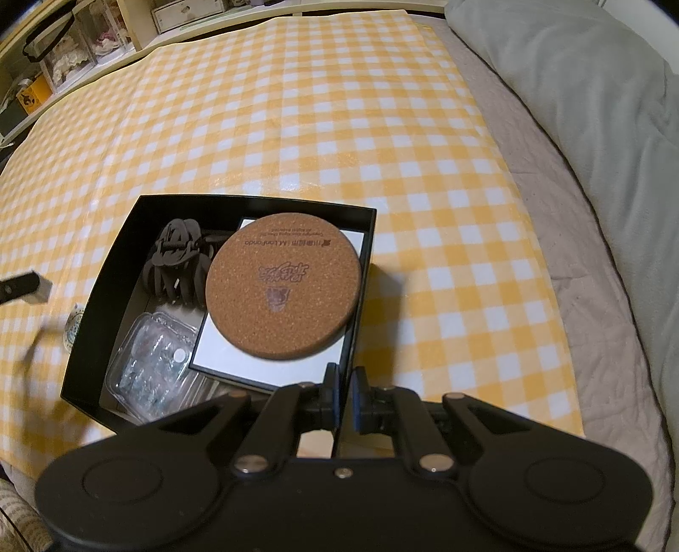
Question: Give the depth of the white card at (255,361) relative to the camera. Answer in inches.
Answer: roughly 6.7 in

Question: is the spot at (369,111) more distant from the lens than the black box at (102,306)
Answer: yes

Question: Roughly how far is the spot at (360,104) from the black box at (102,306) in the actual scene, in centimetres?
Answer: roughly 33.8 cm

